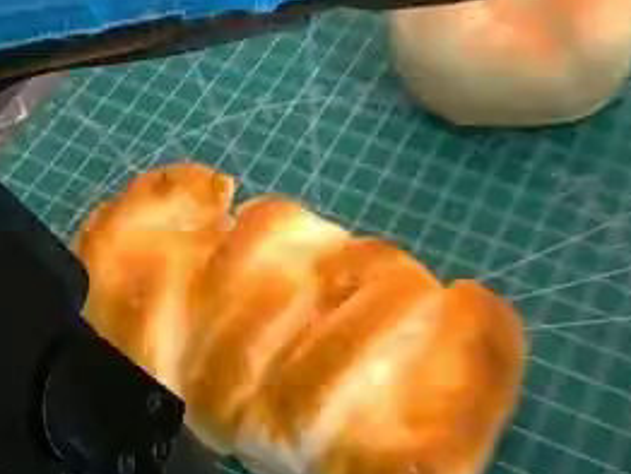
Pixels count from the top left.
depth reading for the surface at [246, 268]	8.2 in
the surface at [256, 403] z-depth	7.9 in
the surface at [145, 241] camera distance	8.7 in
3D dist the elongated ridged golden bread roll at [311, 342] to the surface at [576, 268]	3.6 in
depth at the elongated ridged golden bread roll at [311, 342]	7.8 in
